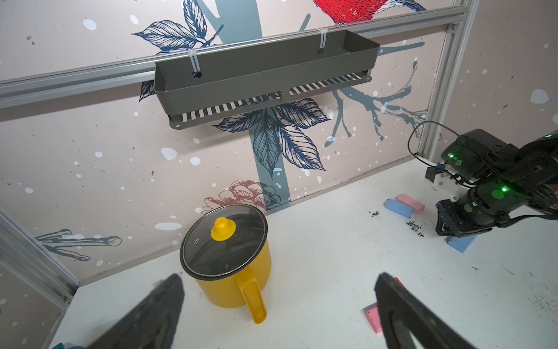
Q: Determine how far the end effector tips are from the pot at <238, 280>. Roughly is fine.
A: ~0.26 meters
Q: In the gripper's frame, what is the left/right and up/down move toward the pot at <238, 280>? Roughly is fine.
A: left by 0.06 meters / down by 0.20 meters
